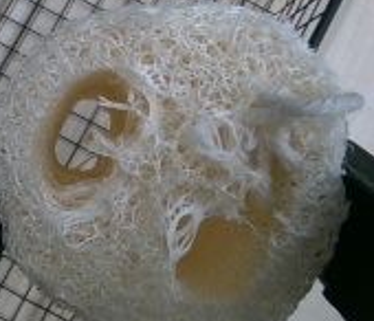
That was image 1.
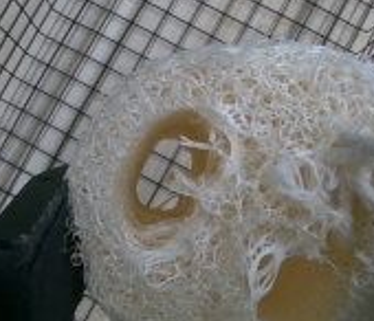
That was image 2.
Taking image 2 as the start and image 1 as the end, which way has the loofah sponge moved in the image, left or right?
left

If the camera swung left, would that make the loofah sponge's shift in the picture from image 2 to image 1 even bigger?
no

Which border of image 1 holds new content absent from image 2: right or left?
right

